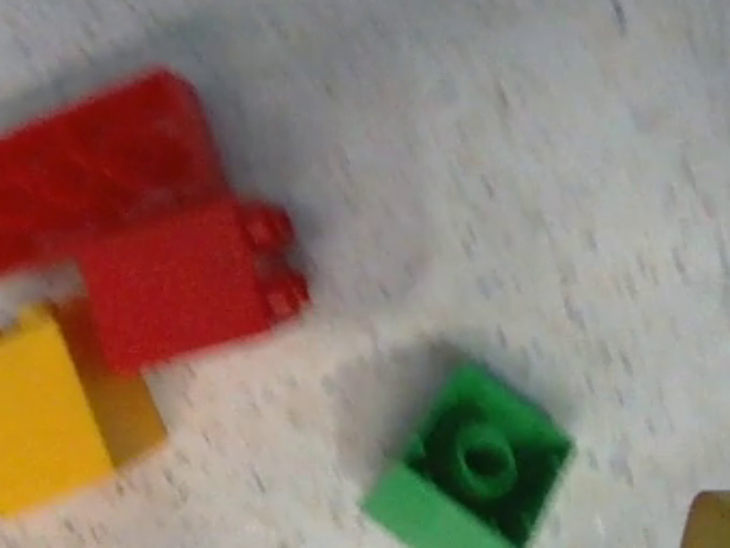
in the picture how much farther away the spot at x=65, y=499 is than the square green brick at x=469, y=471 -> Around 3.0 centimeters.
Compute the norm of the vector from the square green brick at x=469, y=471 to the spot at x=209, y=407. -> Around 6.7 centimeters.
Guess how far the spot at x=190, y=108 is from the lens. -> Around 19.1 centimeters.
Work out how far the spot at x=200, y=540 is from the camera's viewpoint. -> Around 21.4 centimeters.
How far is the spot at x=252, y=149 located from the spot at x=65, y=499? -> Around 10.4 centimeters.
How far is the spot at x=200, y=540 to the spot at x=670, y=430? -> Around 11.7 centimeters.
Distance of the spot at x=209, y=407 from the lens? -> Around 21.2 centimeters.
